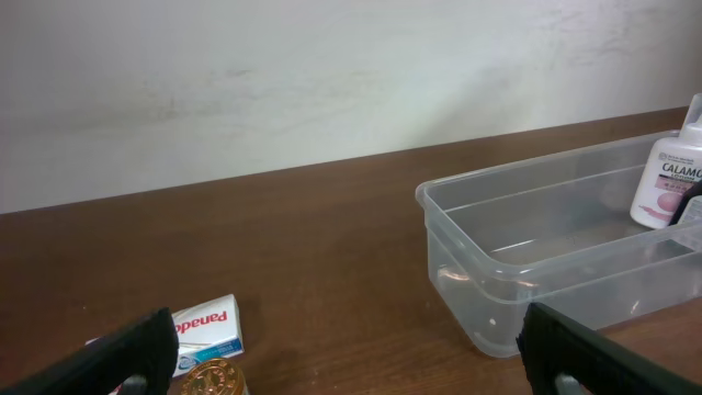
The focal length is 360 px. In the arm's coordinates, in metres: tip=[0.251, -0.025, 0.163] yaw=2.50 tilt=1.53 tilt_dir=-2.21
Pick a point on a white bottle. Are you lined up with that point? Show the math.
White bottle: pixel (674, 165)
Where the gripper would land if it went straight down: below the picture
Offset right in the picture: about 0.312 m
Offset up in the picture: about 0.257 m
Picture right, in the arm's axes = (cos(yaw), sin(yaw)) = (cos(2.50), sin(2.50)) = (-0.801, 0.598)
Picture up, in the arm's axes = (-sin(yaw), cos(yaw)) = (-0.598, -0.801)
Move = offset right * picture right + offset up * picture up = 0.312 * (-0.801, 0.598) + 0.257 * (-0.598, -0.801) = (-0.404, -0.019) m
Target = tip + move = (0.251, -0.025) + (-0.404, -0.019) = (-0.153, -0.044) m
Length of the move = sqrt((-0.404)^2 + (-0.019)^2) = 0.404 m
Lined up (within 0.02 m)? 0.404 >= 0.02, so no
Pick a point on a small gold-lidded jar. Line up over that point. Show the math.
Small gold-lidded jar: pixel (215, 377)
Where the gripper would land if it went straight down: below the picture
Offset right in the picture: about -0.095 m
Offset up in the picture: about 0.072 m
Picture right, in the arm's axes = (cos(yaw), sin(yaw)) = (cos(2.50), sin(2.50)) = (-0.801, 0.598)
Picture up, in the arm's axes = (-sin(yaw), cos(yaw)) = (-0.598, -0.801)
Move = offset right * picture right + offset up * picture up = -0.095 * (-0.801, 0.598) + 0.072 * (-0.598, -0.801) = (0.033, -0.114) m
Target = tip + move = (0.251, -0.025) + (0.033, -0.114) = (0.284, -0.139) m
Length of the move = sqrt(0.033^2 + (-0.114)^2) = 0.119 m
Lined up before moving (within 0.02 m)? 0.119 >= 0.02, so no
